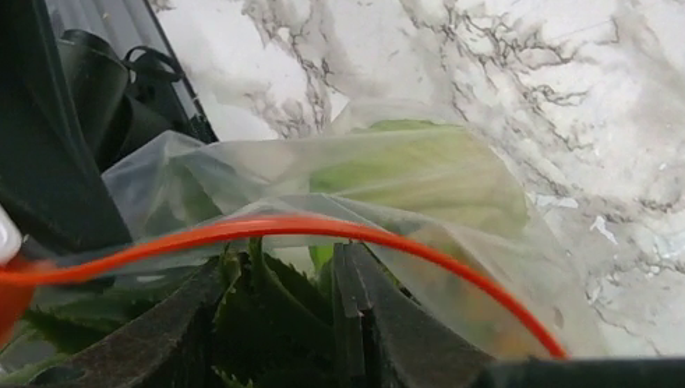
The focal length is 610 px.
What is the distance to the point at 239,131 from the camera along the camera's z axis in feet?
1.503

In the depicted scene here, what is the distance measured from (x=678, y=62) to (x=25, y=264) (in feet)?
1.134

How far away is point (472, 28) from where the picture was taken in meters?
0.397

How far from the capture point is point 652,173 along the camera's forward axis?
0.326m

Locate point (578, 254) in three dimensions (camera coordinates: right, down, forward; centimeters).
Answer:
(12.7, 3.3, 33.2)

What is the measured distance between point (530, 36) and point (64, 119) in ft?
1.046

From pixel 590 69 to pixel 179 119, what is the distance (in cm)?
30.2

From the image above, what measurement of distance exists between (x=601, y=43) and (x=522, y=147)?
0.248ft

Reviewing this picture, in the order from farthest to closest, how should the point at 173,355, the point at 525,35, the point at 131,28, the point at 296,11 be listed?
1. the point at 131,28
2. the point at 296,11
3. the point at 525,35
4. the point at 173,355

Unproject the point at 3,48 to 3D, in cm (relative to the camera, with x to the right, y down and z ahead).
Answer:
(-7.5, -3.2, 12.9)

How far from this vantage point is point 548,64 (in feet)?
1.205

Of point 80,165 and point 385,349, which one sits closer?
point 385,349

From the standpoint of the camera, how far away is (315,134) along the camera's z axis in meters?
0.428

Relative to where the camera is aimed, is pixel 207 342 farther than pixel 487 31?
No

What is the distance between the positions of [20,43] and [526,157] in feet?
0.953

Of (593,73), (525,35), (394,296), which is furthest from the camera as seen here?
(525,35)

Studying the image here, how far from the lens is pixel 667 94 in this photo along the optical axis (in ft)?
1.094

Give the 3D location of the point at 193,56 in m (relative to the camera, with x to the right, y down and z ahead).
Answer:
(-0.127, -0.116, 0.505)

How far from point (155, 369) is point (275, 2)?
44.4cm

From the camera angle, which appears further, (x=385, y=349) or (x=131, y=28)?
(x=131, y=28)

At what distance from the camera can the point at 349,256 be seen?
0.427 ft

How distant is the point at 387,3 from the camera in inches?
16.98

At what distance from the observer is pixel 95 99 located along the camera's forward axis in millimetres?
373
